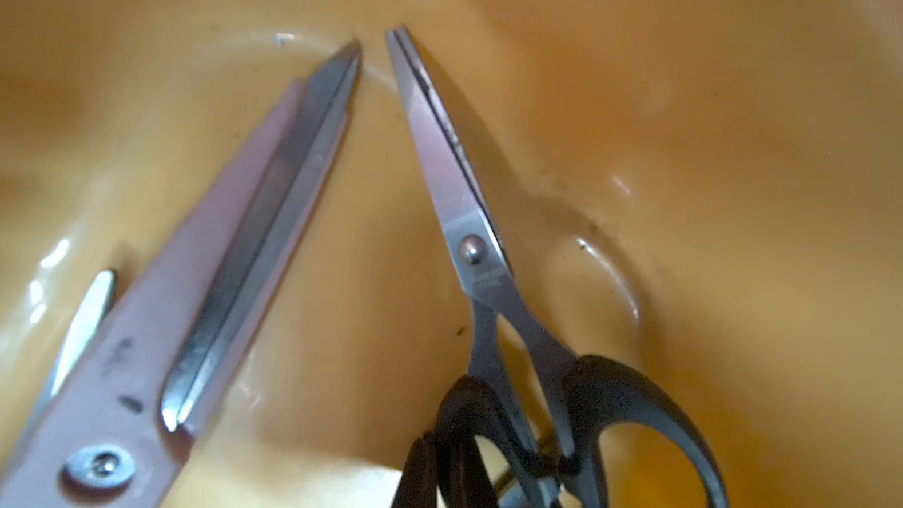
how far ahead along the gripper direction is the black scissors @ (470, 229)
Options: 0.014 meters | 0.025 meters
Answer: 0.014 meters
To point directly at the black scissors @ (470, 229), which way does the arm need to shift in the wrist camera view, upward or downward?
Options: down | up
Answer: up
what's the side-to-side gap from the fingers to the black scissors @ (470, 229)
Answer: 0.006 meters to the right
